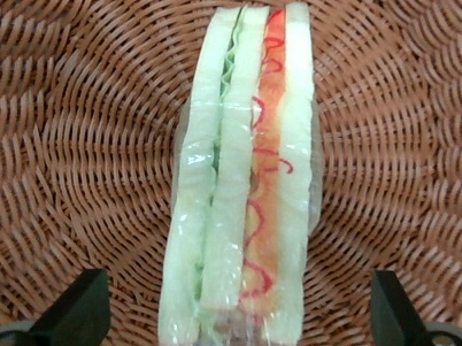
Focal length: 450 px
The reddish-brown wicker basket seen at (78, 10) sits 23.5 cm from the camera.
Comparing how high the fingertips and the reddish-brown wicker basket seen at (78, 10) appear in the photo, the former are lower.
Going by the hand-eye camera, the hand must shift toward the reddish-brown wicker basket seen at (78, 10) up.
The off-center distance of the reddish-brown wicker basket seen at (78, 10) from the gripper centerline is 9.2 cm to the left.
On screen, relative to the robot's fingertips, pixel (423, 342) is lower.
